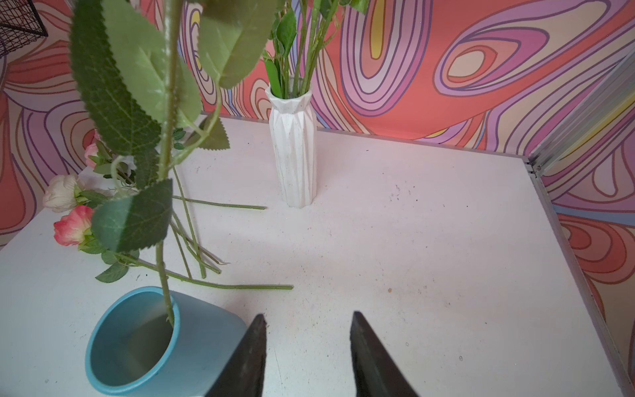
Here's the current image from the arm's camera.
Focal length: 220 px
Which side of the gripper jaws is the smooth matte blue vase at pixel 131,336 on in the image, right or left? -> left
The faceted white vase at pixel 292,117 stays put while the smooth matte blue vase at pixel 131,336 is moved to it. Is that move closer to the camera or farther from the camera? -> farther
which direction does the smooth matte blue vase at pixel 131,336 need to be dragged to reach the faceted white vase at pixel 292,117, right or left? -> right
